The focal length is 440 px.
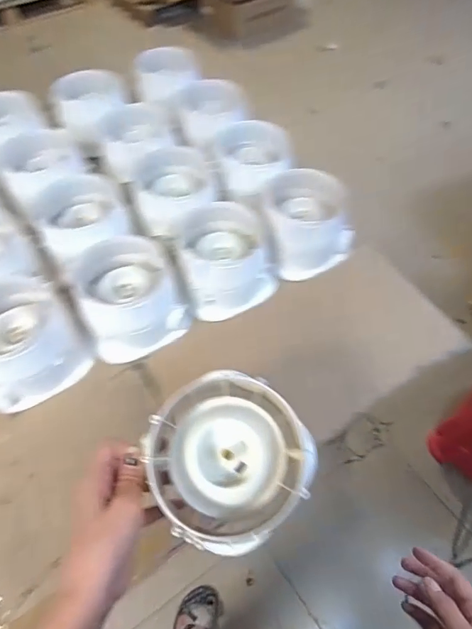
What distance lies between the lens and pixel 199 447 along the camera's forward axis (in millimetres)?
354

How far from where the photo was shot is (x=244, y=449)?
14.17 inches

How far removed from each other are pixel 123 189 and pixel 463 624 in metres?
0.65

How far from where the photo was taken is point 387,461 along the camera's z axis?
1.39 meters

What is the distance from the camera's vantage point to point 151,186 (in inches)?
26.12

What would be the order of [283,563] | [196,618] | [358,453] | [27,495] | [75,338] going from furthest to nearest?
1. [358,453]
2. [283,563]
3. [196,618]
4. [75,338]
5. [27,495]

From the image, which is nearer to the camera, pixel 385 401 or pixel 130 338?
pixel 130 338

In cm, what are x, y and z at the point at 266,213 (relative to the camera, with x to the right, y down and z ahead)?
(4.3, -14.3, 61.7)

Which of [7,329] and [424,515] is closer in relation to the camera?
[7,329]

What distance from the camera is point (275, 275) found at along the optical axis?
2.128 feet

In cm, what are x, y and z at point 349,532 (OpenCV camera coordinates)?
(33.0, 63.2, 126.3)

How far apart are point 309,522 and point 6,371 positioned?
1057mm

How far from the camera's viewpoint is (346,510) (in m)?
1.30

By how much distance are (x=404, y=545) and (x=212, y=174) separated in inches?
45.85

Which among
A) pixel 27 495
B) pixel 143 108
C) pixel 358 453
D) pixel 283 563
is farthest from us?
pixel 358 453

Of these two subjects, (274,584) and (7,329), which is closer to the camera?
(7,329)

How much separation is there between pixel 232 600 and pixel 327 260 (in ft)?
3.37

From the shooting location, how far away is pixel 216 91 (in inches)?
30.69

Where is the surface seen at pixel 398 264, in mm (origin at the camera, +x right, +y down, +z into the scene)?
(706, -217, 1892)

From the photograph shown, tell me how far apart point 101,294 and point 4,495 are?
0.851 feet

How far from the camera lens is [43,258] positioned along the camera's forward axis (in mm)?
640

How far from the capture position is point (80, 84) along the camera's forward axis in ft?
2.60

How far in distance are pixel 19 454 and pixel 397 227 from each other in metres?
2.15
